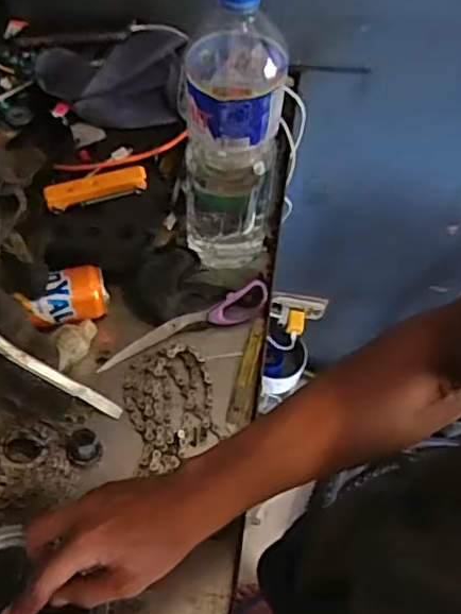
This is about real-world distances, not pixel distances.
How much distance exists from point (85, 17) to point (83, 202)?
39.8 centimetres

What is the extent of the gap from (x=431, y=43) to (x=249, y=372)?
542 millimetres

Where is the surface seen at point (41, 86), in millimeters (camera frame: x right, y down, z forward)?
(-228, -265, 755)

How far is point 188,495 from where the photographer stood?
17.25 inches

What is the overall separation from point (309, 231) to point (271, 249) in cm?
43.5

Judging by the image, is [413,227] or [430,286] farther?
[430,286]

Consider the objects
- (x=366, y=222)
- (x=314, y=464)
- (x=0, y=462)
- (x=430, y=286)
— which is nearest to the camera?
(x=314, y=464)

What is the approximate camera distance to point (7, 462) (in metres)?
0.554

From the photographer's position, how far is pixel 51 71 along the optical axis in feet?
2.569

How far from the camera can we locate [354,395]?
46.3 cm

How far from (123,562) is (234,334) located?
0.311m

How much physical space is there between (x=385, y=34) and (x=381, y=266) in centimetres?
47.9

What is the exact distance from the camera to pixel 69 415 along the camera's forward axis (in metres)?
0.610

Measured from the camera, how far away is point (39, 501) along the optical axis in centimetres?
56.2

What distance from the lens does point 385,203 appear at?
1.103m

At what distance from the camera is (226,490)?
445mm

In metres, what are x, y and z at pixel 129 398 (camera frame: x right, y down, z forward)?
(-0.105, 0.095, 0.629)

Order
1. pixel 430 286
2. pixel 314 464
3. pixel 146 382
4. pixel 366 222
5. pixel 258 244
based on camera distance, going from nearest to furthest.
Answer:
pixel 314 464 < pixel 146 382 < pixel 258 244 < pixel 366 222 < pixel 430 286

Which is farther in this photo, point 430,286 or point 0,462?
point 430,286

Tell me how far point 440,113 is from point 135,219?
53.3 cm

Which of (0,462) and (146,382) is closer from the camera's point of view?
(0,462)

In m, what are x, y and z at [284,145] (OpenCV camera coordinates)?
(0.065, -0.201, 0.806)

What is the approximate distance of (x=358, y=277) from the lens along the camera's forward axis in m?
1.283
